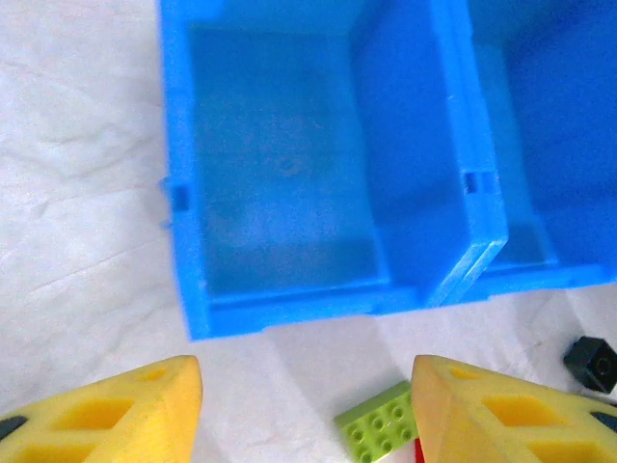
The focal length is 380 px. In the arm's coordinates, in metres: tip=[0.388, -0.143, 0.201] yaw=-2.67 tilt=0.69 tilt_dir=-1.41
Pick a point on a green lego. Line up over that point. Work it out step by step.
Green lego: at (378, 426)
Going straight down, the gripper lands at: (249, 338)
Gap right in the image ≈ 0.093 m
Gap up in the image ≈ -0.064 m
Image right, in the arm's axes = (cos(yaw), sin(yaw)) = (cos(-2.67), sin(-2.67)) = (-0.891, -0.454)
Image up, in the arm's axes = (-sin(yaw), cos(yaw)) = (0.454, -0.891)
Move = gap right × image right + gap up × image up = 0.093 × (-0.891, -0.454) + (-0.064) × (0.454, -0.891) = (-0.112, 0.015) m
New position = tip + move = (0.388, -0.143) + (-0.112, 0.015) = (0.276, -0.128) m
Length of the move = √((-0.112)² + 0.015²) = 0.113 m
Lined up before the move (within 0.02 m)? 0.113 ≥ 0.02, so no
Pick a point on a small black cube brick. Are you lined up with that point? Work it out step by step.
Small black cube brick: at (590, 359)
Going straight down, the gripper lands at: (249, 338)
Gap right in the image ≈ 0.276 m
Gap up in the image ≈ -0.026 m
Image right, in the arm's axes = (cos(yaw), sin(yaw)) = (cos(-2.67), sin(-2.67)) = (-0.891, -0.454)
Image up, in the arm's axes = (-sin(yaw), cos(yaw)) = (0.454, -0.891)
Move = gap right × image right + gap up × image up = 0.276 × (-0.891, -0.454) + (-0.026) × (0.454, -0.891) = (-0.258, -0.102) m
New position = tip + move = (0.388, -0.143) + (-0.258, -0.102) = (0.130, -0.245) m
Length of the move = √((-0.258)² + (-0.102)²) = 0.277 m
Lined up (within 0.02 m)? 0.277 ≥ 0.02, so no
